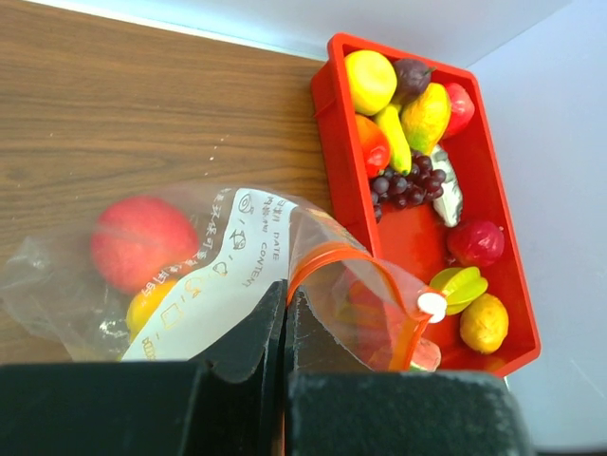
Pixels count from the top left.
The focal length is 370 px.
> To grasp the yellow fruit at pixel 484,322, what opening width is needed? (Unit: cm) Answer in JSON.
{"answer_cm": 7.7}
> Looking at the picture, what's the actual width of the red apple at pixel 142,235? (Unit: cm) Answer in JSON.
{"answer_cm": 7.4}
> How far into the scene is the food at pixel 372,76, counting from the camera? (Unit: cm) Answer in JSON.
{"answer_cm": 42.1}
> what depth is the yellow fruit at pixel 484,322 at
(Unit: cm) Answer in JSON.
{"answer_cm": 50.6}
